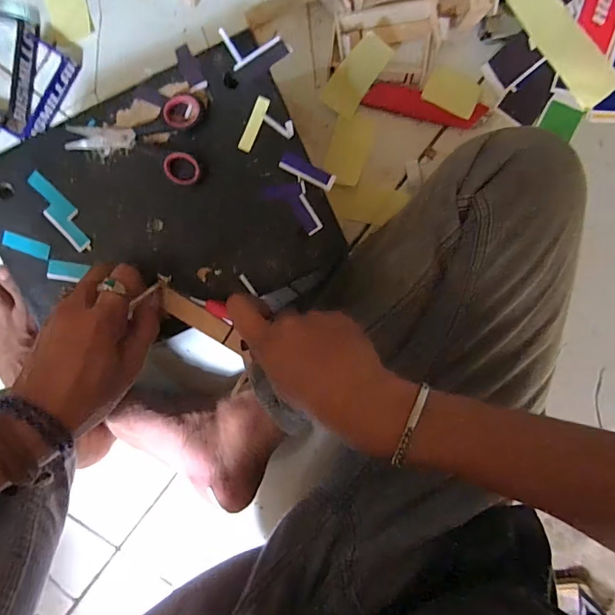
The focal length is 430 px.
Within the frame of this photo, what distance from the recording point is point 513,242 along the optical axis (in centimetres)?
35.8

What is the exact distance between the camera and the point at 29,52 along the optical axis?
0.471 meters

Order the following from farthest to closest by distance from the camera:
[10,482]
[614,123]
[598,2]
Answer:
[614,123] → [598,2] → [10,482]

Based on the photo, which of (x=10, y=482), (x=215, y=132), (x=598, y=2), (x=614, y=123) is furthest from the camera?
(x=614, y=123)

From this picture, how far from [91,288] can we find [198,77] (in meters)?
0.191

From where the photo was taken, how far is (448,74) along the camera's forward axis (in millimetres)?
452

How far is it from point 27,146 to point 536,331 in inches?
18.16

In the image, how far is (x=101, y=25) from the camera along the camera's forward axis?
0.470 meters

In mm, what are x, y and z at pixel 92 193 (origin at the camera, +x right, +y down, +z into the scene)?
(-182, -97, 368)

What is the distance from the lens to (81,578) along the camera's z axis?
23.13 inches

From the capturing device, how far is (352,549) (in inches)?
14.06

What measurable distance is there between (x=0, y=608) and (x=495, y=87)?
59.3cm

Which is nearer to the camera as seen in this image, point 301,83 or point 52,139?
point 52,139

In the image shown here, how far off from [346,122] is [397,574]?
42.9 cm

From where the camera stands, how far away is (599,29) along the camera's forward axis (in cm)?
42.0

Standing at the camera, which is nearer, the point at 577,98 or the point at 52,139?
the point at 52,139

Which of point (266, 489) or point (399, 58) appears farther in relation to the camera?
point (266, 489)

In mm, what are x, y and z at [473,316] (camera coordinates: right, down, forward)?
(148, 8, 382)

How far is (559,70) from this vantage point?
1.445 ft

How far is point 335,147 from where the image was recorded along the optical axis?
1.567ft

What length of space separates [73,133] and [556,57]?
477mm

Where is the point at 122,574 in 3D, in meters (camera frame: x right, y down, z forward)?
(-0.234, 0.338, 0.572)

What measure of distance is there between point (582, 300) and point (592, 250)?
6.0 centimetres
